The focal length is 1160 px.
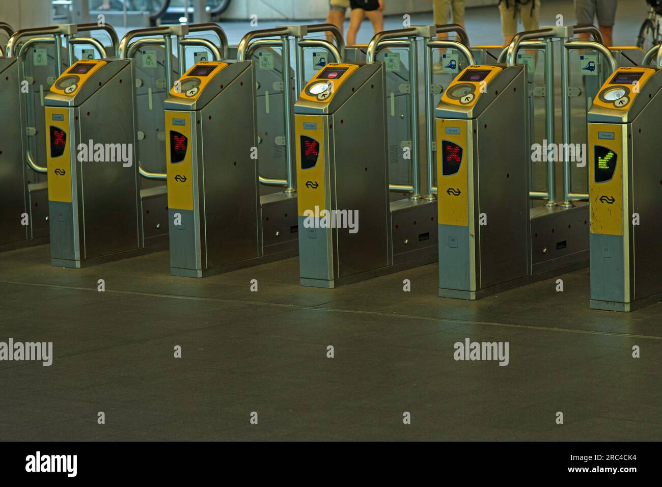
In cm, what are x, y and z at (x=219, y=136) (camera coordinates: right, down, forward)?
(-66, -64, 689)

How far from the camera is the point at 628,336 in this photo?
5.36 meters

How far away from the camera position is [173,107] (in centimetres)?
677

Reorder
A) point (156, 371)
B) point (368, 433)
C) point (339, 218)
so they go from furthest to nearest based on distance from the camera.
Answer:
point (339, 218)
point (156, 371)
point (368, 433)

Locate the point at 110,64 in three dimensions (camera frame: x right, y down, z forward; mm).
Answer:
(-1377, -1116, 7234)

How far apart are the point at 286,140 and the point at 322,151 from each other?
4.25ft

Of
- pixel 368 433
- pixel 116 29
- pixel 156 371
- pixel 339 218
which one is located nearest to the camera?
pixel 368 433

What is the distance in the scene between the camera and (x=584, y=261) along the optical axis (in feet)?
22.8

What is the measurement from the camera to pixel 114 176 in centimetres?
741

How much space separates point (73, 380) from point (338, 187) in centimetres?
217

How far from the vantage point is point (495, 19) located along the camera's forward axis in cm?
2239

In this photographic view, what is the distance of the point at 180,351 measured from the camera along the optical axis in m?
5.34

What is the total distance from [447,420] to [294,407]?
2.00 ft

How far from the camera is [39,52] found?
8.33 metres

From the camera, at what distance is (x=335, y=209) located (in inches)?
257

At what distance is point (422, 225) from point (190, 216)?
1440 millimetres

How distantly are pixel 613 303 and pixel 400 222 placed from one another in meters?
1.60

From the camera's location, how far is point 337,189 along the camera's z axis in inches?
257

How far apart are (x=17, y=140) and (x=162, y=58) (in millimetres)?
1156

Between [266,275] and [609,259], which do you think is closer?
[609,259]

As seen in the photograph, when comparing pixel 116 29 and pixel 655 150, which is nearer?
pixel 655 150

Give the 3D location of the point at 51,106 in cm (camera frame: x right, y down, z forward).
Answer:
(-172, -84, 711)

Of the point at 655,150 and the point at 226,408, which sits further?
the point at 655,150
